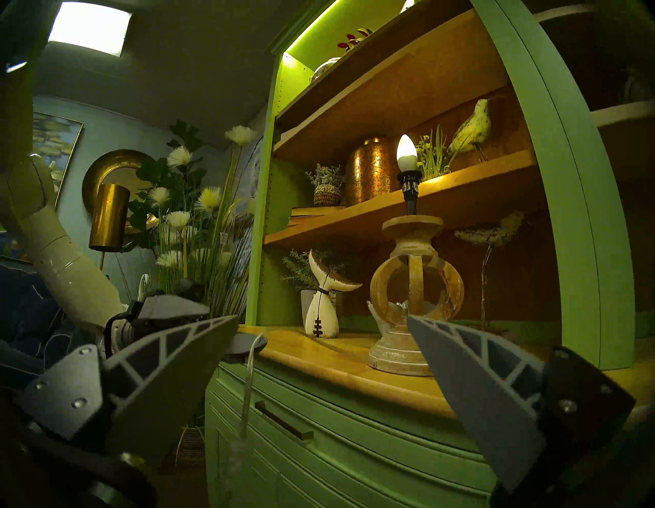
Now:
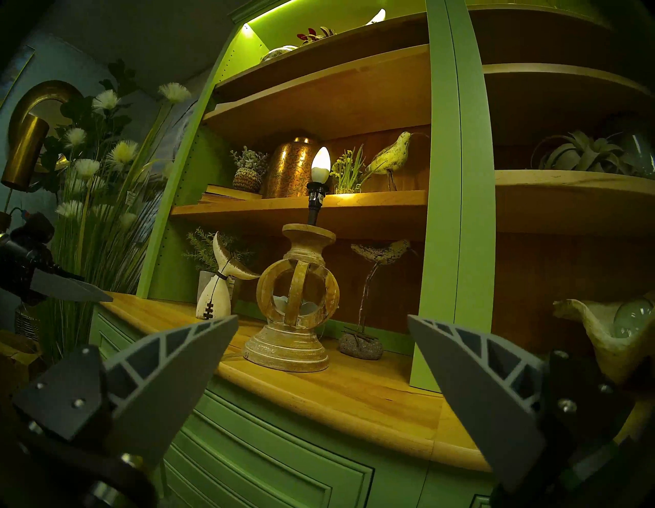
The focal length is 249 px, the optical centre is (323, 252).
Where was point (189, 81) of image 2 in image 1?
[249, 123]
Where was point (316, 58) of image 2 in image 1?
[363, 60]
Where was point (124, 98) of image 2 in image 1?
[195, 153]
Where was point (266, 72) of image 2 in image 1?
[319, 89]
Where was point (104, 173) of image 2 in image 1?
[195, 222]
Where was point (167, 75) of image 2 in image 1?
[226, 124]
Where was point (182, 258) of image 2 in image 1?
[282, 282]
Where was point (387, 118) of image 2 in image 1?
[453, 94]
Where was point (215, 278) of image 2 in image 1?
[318, 294]
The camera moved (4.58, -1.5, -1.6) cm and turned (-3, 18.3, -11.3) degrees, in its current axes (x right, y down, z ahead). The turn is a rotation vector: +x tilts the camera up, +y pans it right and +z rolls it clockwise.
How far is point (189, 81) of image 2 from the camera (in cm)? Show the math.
Same point in image 1: (249, 123)
Lens distortion: too large to triangulate
Depth ≈ 186.7 cm
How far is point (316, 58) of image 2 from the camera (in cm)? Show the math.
Same point in image 1: (363, 60)
Lens distortion: too large to triangulate
Depth ≈ 74.6 cm
